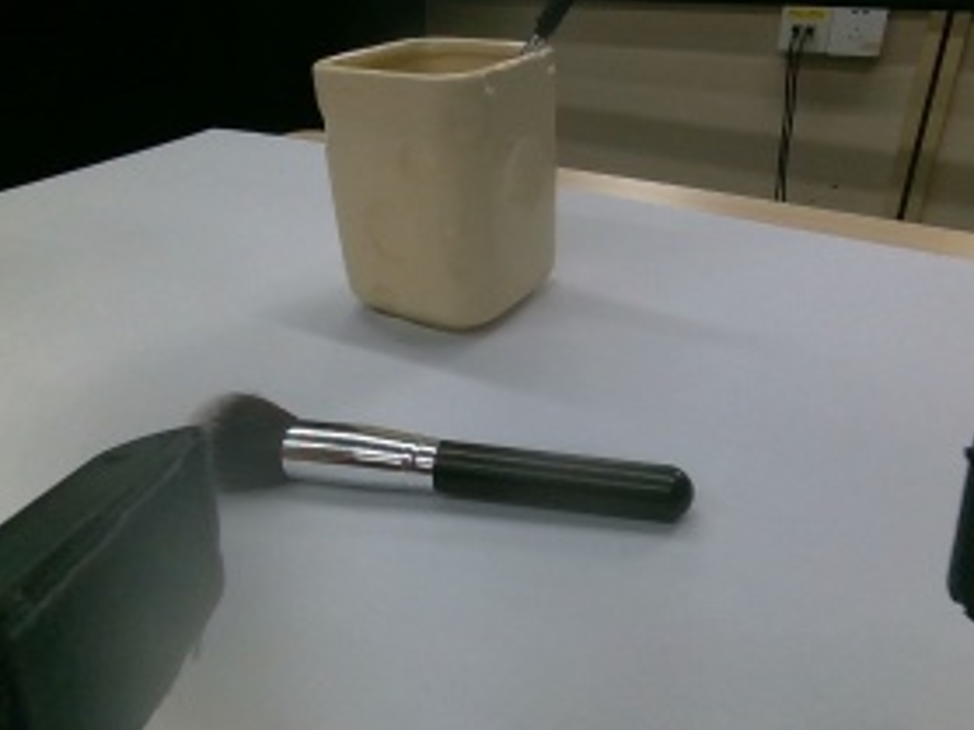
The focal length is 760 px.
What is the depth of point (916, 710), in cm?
17.9
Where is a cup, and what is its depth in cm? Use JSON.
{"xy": [438, 103], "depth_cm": 28.1}
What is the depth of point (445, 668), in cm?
19.4
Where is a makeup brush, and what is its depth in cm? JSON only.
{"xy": [274, 445], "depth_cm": 25.0}
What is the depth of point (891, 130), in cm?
133.5
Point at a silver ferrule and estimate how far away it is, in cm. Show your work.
Location: (354, 455)
Edge pixels: (283, 448), (429, 462)
Apparent size = √((429 - 283)² + (462 - 448)²) = 147 px
Actual size ≈ 4.9 cm
Depth = focal length × actual size / apparent size = 760 × 4.9 / 147 = 25.3 cm
